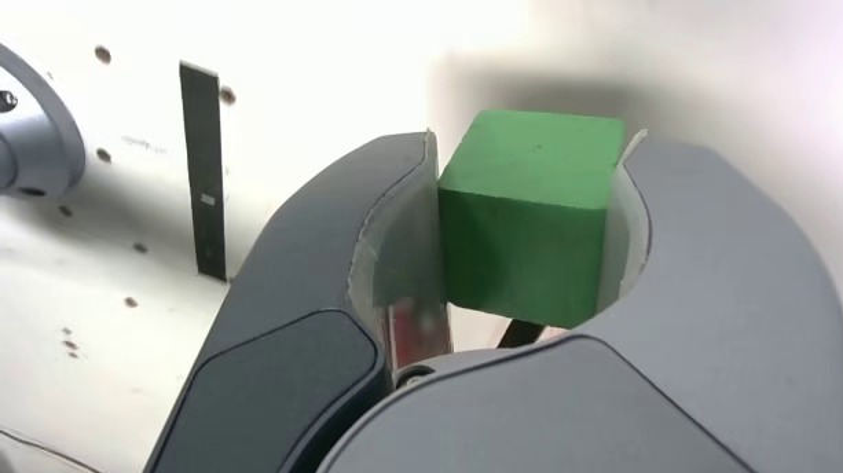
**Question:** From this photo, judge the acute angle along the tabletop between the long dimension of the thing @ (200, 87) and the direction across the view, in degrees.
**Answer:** 78

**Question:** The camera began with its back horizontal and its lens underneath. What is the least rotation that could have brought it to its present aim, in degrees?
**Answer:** 44

